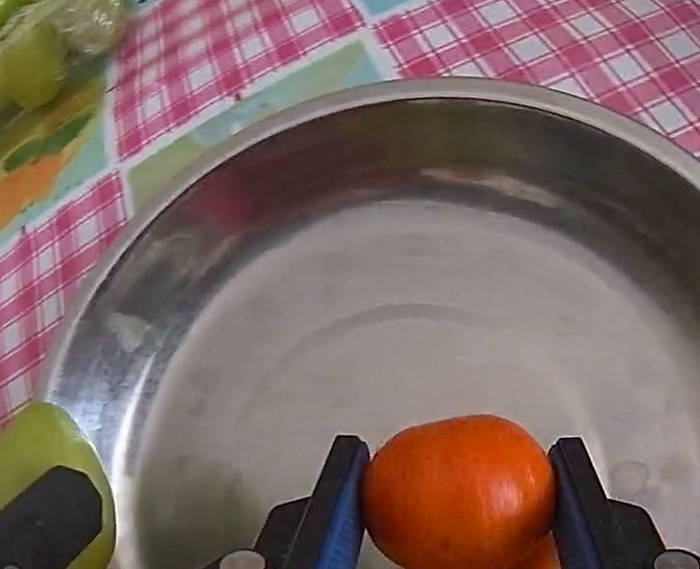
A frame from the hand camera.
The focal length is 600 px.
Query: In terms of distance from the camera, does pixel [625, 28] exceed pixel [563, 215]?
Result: yes
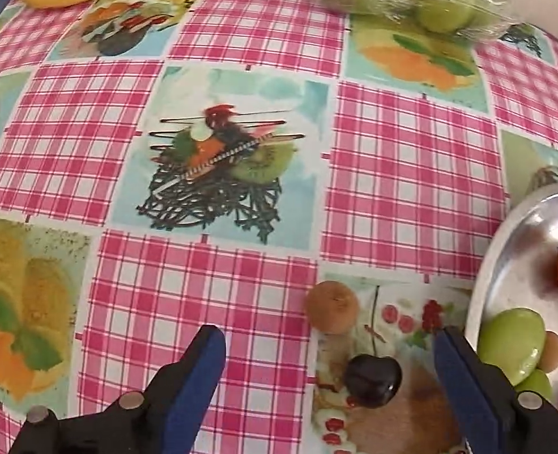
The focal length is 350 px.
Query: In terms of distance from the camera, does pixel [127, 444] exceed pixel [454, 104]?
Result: no
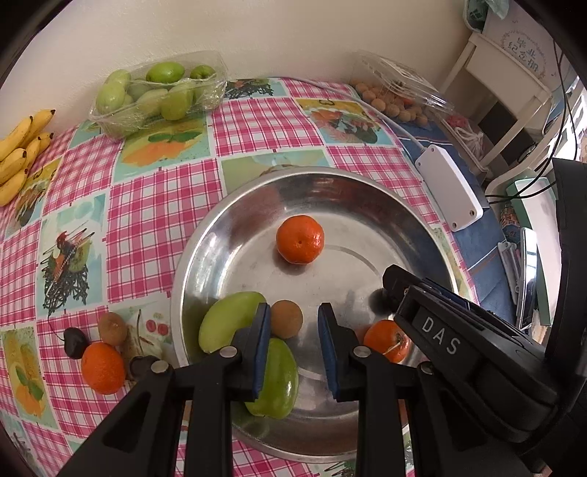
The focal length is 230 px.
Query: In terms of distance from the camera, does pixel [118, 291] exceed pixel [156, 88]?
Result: no
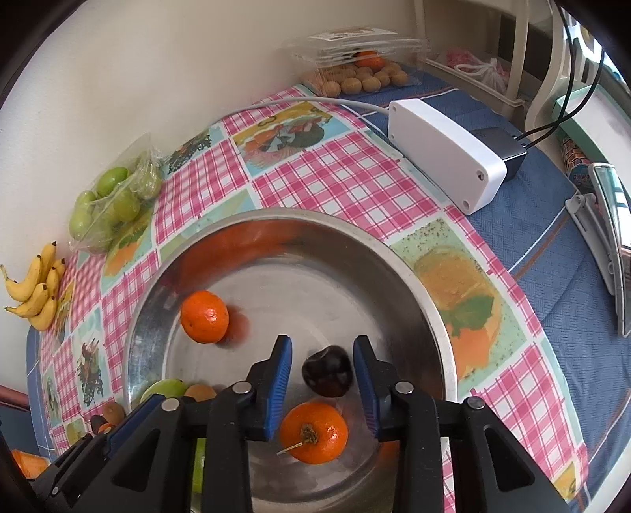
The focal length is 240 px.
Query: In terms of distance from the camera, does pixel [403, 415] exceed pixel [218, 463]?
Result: yes
